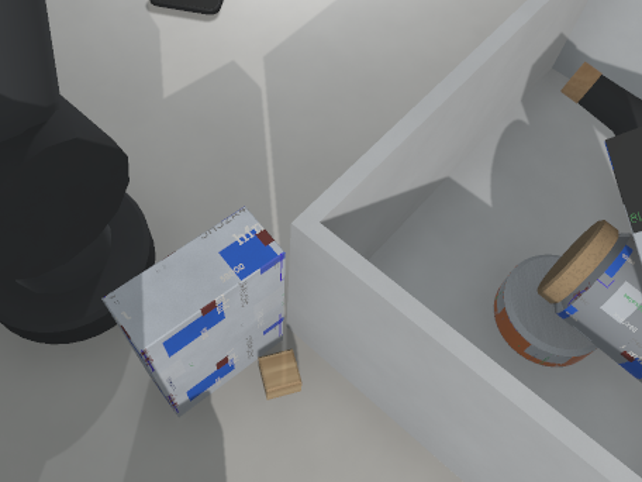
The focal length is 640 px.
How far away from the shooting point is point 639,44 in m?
0.577

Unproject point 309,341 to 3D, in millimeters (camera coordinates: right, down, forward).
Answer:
(-9, 79, 498)

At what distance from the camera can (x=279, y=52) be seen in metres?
0.649

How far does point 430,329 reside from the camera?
33.9cm

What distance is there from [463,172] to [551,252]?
0.344 ft

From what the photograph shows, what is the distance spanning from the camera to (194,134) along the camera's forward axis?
59.5 centimetres

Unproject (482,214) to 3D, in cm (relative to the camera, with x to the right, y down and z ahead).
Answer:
(14.3, -2.3, 57.0)

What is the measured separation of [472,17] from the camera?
0.690 meters

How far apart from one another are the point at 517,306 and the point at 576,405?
0.290 ft

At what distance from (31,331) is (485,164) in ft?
1.355

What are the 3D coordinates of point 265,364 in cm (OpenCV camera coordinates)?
(-4.1, 9.1, 47.0)

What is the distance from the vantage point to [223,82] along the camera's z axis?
627mm

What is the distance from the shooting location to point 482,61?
43.0 centimetres

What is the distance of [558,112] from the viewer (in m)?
0.631

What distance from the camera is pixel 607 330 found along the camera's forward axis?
43.4cm

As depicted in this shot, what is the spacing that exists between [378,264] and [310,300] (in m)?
0.125
